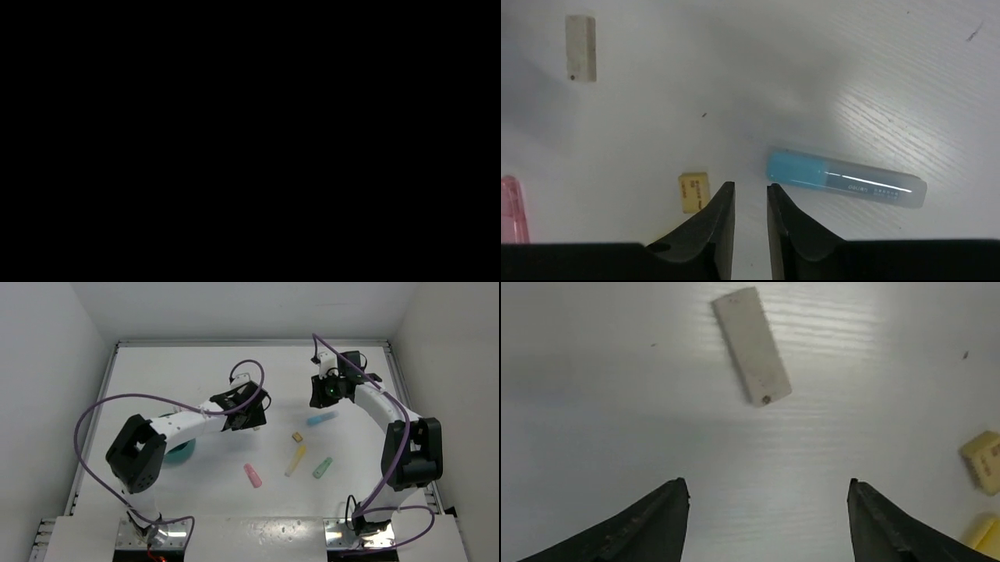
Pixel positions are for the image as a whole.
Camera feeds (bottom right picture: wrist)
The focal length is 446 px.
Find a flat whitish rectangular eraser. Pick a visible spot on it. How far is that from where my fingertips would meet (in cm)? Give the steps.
Where the fingertips would meet: pixel (766, 489), depth ≈ 14.9 cm
Flat whitish rectangular eraser: pixel (751, 347), depth ≈ 21.6 cm
Ahead = object depth - fingertip depth = 21.6 - 14.9 = 6.7 cm
Right of the fingertips ≈ -1.0 cm
Down from the fingertips ≈ -6.1 cm
Distance = √(ahead² + right² + down²) = √(6.7² + (-1.0)² + (-6.1)²) = 9.1 cm
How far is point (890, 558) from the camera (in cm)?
9.1
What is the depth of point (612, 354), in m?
0.204
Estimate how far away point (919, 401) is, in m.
0.250
